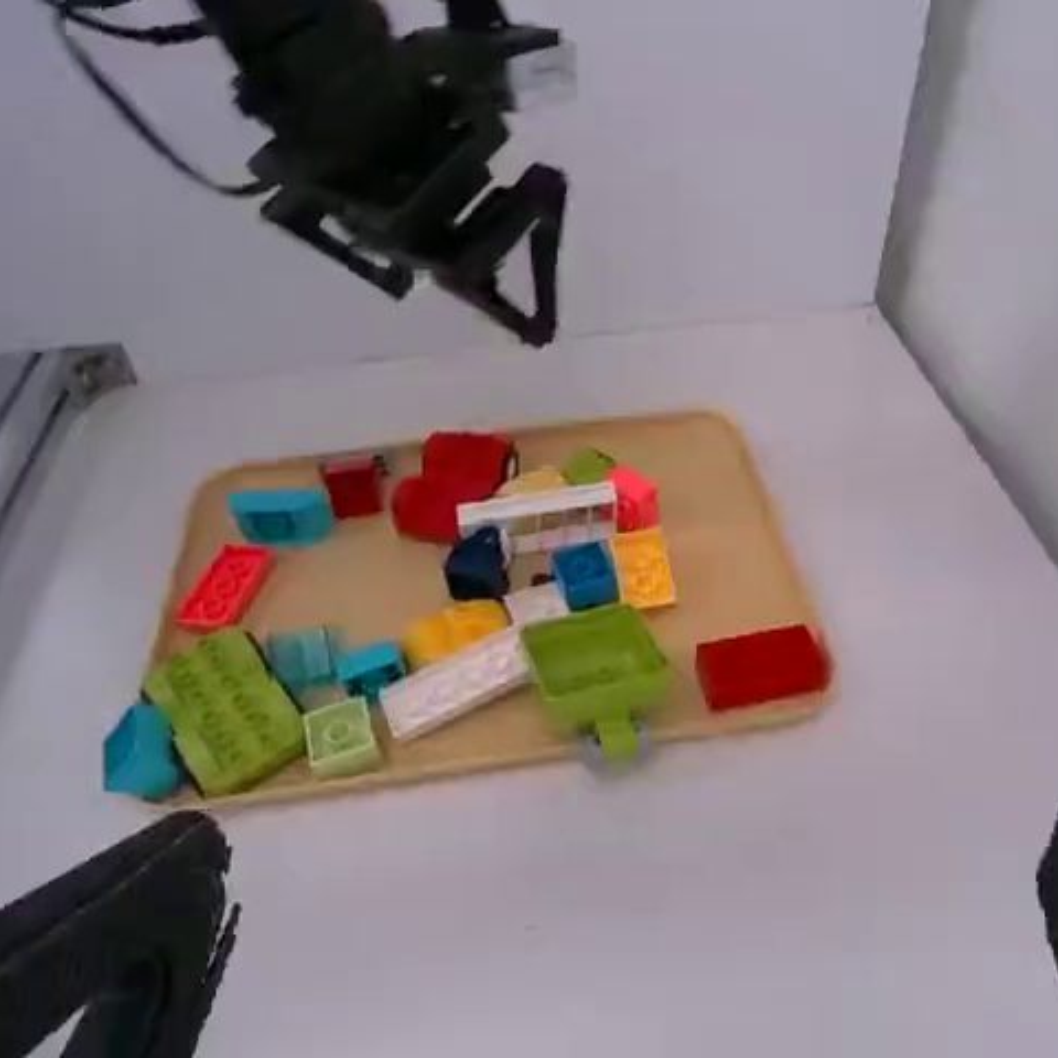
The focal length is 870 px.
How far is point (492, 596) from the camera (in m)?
0.512
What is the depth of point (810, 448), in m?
0.629
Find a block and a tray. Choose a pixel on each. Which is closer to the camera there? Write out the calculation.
Block: at (779, 662), depth: about 46.4 cm
Tray: at (362, 583), depth: about 53.7 cm
Compare the depths: 46.4 < 53.7
Closer to the camera: block
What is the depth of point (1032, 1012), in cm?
36.4
